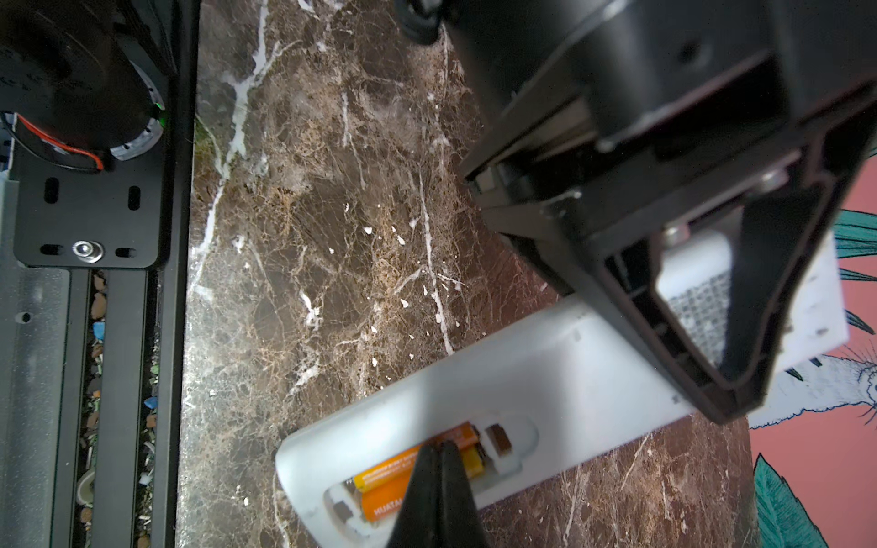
From the viewpoint of someone standing in front of the camera but facing toward the lens, on which side, right or left, does the remote @ [546, 370] sit relative to the batteries @ [382, 503]? Answer: left
Which should a helper touch first if told to work through the objects from left to right in this photo, the remote @ [546, 370] or the batteries @ [382, 503]? Answer: the batteries
Taking image rows numbered from the bottom, is the row of the remote @ [546, 370] minus the row of the batteries @ [382, 503] positive or negative? Answer: positive
